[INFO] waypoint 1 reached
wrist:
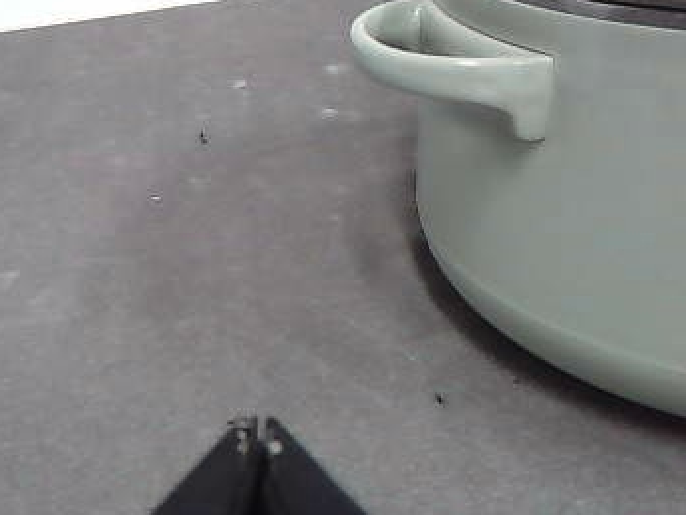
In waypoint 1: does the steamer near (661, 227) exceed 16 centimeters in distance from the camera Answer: Yes
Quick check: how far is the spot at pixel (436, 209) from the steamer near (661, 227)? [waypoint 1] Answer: About 9.4 centimeters, straight-line.
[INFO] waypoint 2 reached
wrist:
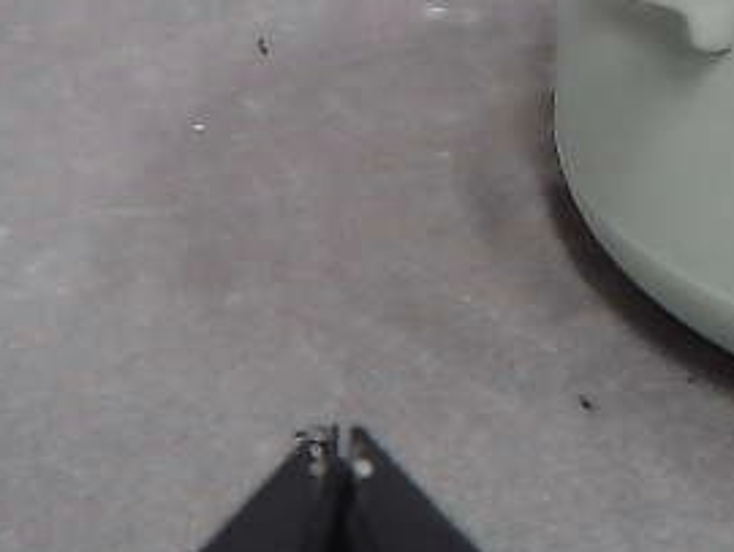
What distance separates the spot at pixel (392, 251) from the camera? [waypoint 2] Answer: The spot at pixel (392, 251) sits about 37.7 centimeters away.
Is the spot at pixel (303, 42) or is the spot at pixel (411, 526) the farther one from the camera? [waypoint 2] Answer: That would be the spot at pixel (303, 42).
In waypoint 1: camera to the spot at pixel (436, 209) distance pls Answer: The spot at pixel (436, 209) sits about 32.6 centimeters away.
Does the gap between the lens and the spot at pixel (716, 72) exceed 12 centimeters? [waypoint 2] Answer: Yes
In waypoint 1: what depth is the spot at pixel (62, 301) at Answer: 37.9 centimeters or so.
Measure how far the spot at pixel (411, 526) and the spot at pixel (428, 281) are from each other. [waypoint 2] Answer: roughly 25.8 centimeters
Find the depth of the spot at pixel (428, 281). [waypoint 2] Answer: Around 36.3 centimeters.
